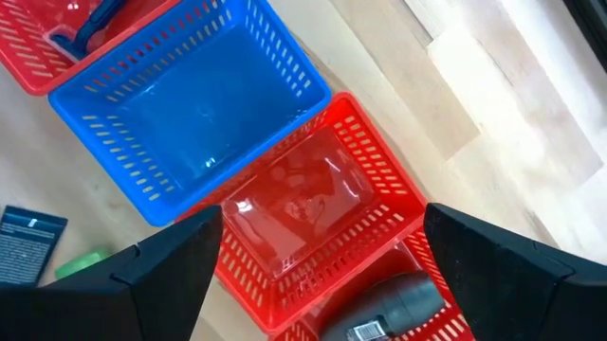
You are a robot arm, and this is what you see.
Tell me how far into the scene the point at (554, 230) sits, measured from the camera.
313 mm
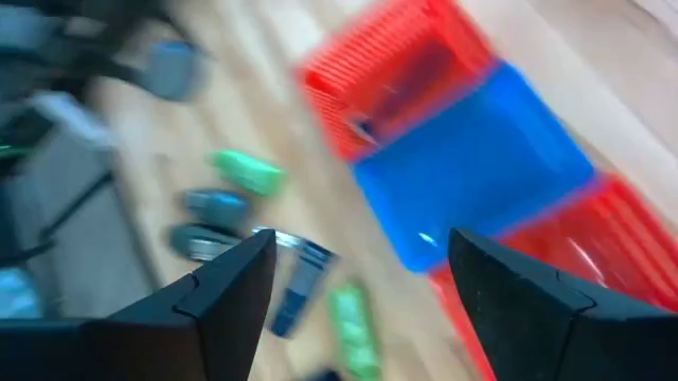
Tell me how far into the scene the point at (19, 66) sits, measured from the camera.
233 mm
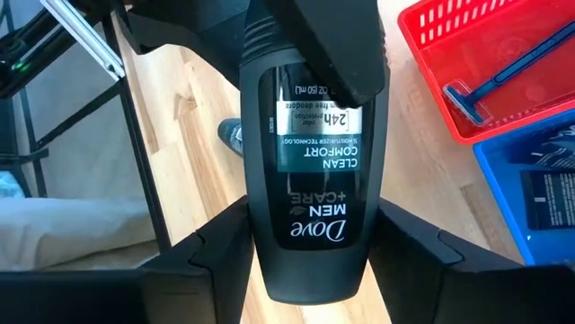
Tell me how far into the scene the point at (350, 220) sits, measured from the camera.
85 mm
